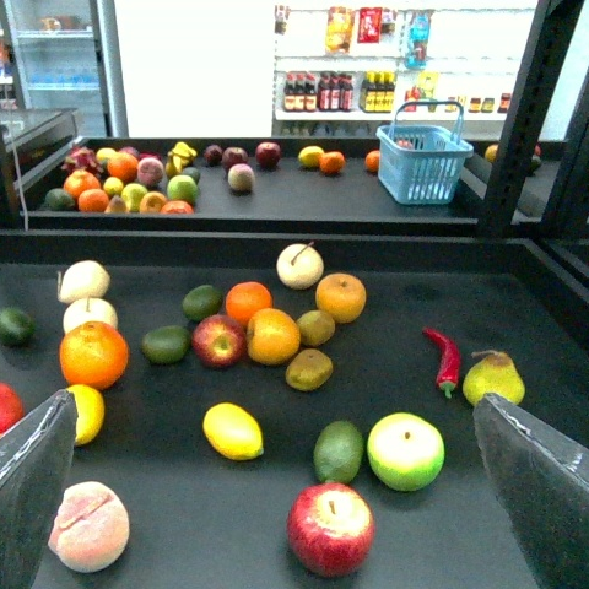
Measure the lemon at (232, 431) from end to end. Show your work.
Real span ≈ 8.0 cm
Opposite edges: (218, 403), (246, 459)
Apparent span = √((246 - 218)² + (459 - 403)²) = 63 px
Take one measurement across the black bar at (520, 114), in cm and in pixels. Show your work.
Real span ≈ 6.6 cm
Opposite edges: (508, 110), (543, 121)
Apparent span = √((543 - 508)² + (121 - 110)²) = 37 px
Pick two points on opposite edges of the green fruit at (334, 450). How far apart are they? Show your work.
Real span ≈ 5.7 cm
Opposite edges: (314, 449), (363, 452)
Apparent span = √((363 - 314)² + (452 - 449)²) = 49 px
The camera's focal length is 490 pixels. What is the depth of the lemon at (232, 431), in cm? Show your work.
Depth = focal length × real span / apparent span = 490 × 8.0 / 63 = 62.2 cm
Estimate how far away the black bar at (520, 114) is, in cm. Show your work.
Depth = focal length × real span / apparent span = 490 × 6.6 / 37 = 87.4 cm
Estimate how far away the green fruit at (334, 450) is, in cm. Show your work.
Depth = focal length × real span / apparent span = 490 × 5.7 / 49 = 57.0 cm
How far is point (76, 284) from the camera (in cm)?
88.4
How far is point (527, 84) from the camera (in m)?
0.863
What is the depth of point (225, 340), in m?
0.739
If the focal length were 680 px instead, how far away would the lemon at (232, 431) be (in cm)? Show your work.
Depth = focal length × real span / apparent span = 680 × 8.0 / 63 = 86.3 cm
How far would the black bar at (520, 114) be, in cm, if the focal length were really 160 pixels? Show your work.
Depth = focal length × real span / apparent span = 160 × 6.6 / 37 = 28.5 cm
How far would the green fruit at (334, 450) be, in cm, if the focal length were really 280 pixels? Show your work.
Depth = focal length × real span / apparent span = 280 × 5.7 / 49 = 32.6 cm
